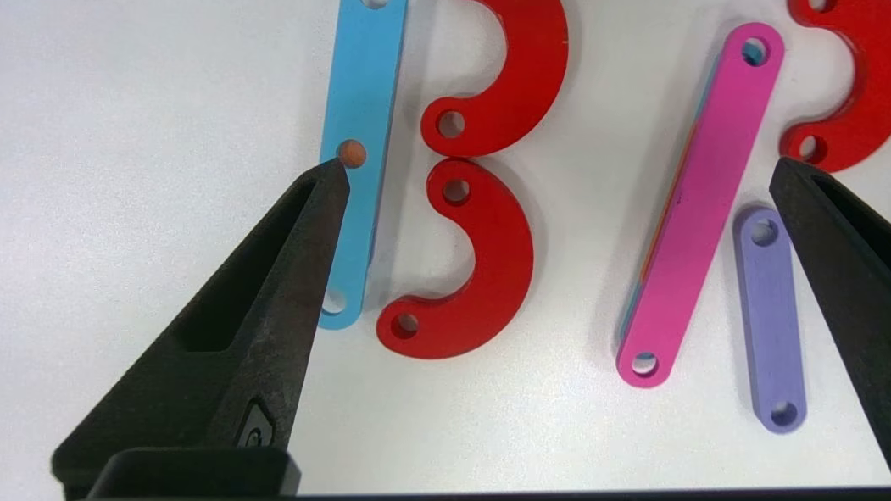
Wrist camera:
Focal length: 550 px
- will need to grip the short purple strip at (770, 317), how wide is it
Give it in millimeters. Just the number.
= 20
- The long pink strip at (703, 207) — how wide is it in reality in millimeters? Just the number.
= 21
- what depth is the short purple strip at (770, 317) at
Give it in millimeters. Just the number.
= 197
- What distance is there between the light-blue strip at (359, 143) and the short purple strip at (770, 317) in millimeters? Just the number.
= 157
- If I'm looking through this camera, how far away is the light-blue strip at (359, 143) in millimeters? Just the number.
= 178
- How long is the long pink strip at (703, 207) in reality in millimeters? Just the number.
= 132
